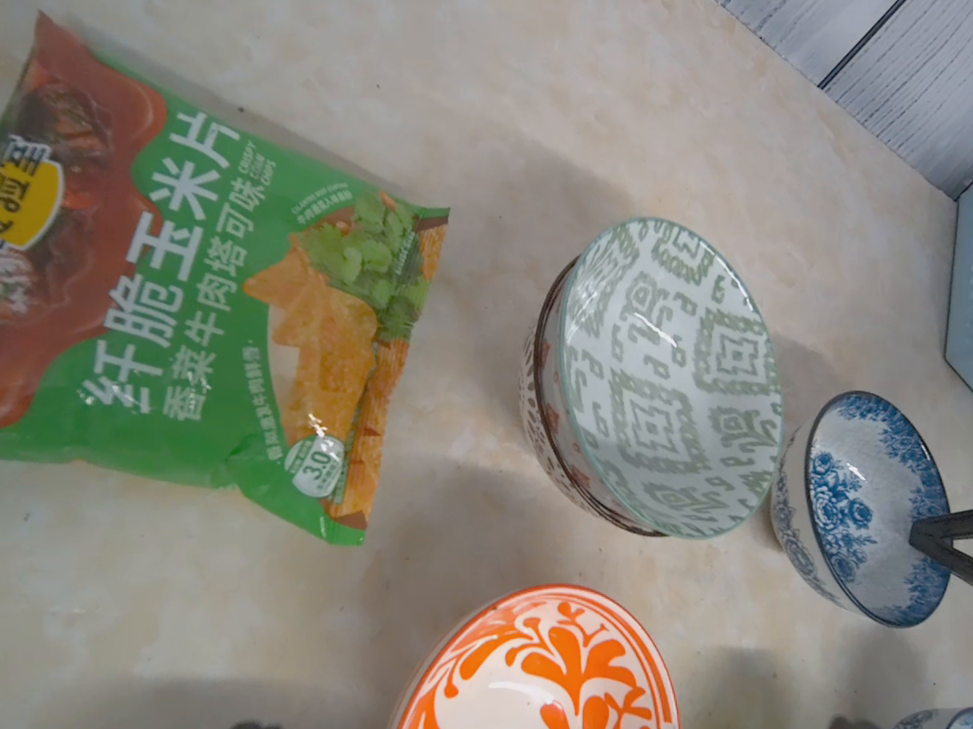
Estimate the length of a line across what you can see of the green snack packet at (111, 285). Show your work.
Physical size ≈ 10.8 cm
Opposite edges: (64, 461), (165, 89)
Size in the image = √((165 − 64)² + (461 − 89)²) = 385 px
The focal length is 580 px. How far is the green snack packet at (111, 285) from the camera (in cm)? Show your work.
Distance = focal length × physical size / size in the image = 580 × 10.8 / 385 = 16.3 cm
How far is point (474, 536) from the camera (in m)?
0.244
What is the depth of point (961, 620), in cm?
45.2
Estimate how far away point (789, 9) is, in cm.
42.6
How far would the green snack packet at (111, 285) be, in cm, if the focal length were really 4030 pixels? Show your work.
Distance = focal length × physical size / size in the image = 4030 × 10.8 / 385 = 113.0 cm
